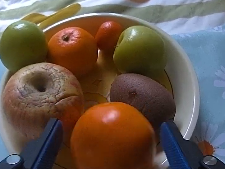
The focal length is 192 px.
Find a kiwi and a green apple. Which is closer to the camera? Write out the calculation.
Kiwi: pixel (141, 97), depth ≈ 15.2 cm
Green apple: pixel (140, 53), depth ≈ 17.6 cm
Compare the depths: 15.2 < 17.6
Closer to the camera: kiwi
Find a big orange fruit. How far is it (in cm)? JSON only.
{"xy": [112, 144], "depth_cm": 10.0}
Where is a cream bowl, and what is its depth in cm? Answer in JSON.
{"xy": [188, 81], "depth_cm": 17.6}
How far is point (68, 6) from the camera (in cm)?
61.3
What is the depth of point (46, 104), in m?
0.129
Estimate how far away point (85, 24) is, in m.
0.234
